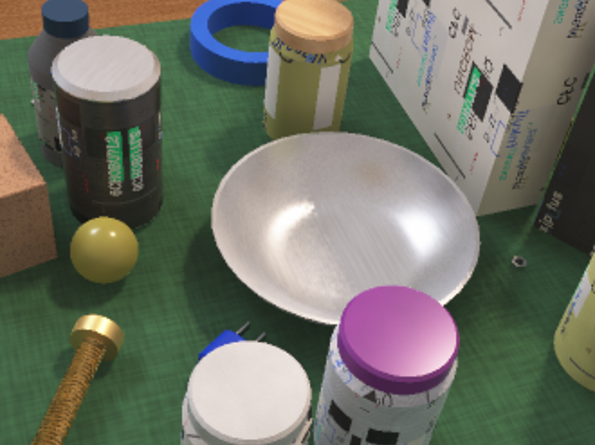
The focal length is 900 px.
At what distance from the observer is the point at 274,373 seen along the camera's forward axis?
1.458 feet

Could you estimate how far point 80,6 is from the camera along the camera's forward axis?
60.5 centimetres

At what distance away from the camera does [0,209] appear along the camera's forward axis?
21.72 inches

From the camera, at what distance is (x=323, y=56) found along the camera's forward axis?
2.104ft

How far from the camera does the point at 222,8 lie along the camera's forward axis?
2.609 feet

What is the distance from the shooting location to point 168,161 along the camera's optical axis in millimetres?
683

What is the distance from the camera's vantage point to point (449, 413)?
54.9cm

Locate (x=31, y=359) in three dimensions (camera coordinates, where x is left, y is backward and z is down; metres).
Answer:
(0.160, -0.549, 0.083)

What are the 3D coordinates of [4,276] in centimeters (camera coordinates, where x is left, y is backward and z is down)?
(19.0, -59.2, 3.5)

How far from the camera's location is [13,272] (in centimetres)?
59.3

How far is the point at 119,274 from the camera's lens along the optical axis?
0.578 meters
